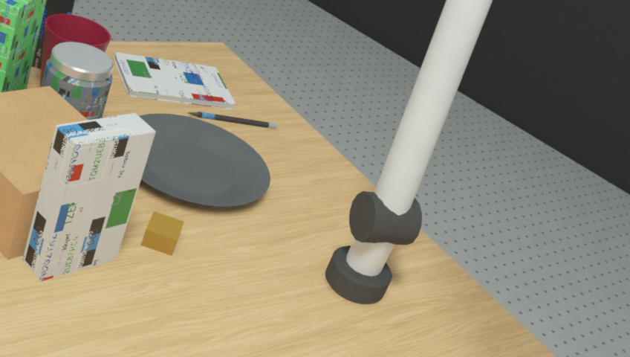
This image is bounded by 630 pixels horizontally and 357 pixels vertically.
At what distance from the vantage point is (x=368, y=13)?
4.25 meters

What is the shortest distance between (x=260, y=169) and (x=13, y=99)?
35.6 centimetres

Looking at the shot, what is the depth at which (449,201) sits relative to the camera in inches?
126.61

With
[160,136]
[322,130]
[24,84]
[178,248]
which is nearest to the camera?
[178,248]

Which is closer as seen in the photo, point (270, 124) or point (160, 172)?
point (160, 172)

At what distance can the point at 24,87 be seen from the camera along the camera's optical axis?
1217 mm

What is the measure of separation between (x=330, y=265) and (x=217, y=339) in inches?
8.14

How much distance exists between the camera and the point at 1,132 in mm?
1026

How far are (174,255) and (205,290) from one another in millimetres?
64

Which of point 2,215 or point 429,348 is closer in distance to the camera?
point 2,215

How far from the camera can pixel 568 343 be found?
273.3 centimetres

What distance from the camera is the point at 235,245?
1.16 meters

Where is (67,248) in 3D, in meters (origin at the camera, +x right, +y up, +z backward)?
(-0.260, -0.074, -0.982)

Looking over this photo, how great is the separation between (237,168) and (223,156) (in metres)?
0.03

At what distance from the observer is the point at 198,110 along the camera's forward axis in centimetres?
141.8

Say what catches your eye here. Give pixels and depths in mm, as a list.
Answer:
- box [87,194]: 952 mm
- plate [203,162]: 1289 mm

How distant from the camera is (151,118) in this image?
1312 mm

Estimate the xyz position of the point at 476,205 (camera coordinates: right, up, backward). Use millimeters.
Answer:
(564, -95, -3258)
